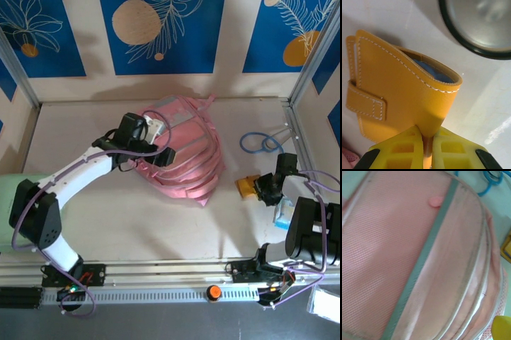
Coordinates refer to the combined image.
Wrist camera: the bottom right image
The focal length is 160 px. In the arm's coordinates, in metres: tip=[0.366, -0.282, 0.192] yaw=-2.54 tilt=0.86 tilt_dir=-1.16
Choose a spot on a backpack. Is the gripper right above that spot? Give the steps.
Backpack: at (402, 258)
Spot straight below the gripper: (399, 325)
Gap right in the image ≈ 0.000 m
Gap up in the image ≈ 0.068 m
Image right, in the arm's axes = (cos(yaw), sin(yaw)) = (cos(-2.54), sin(-2.54)) = (-0.824, -0.566)
Image up, in the arm's axes = (-sin(yaw), cos(yaw)) = (0.566, -0.824)
Move = gap right · image right + gap up · image up = 0.000 · (-0.824, -0.566) + 0.068 · (0.566, -0.824) = (0.038, -0.056) m
Target = tip + move = (0.366, -0.282) + (0.038, -0.056) = (0.404, -0.338) m
Length of the move = √(0.038² + (-0.056)²) = 0.068 m
Lined up (within 0.02 m)? 0.068 ≥ 0.02, so no
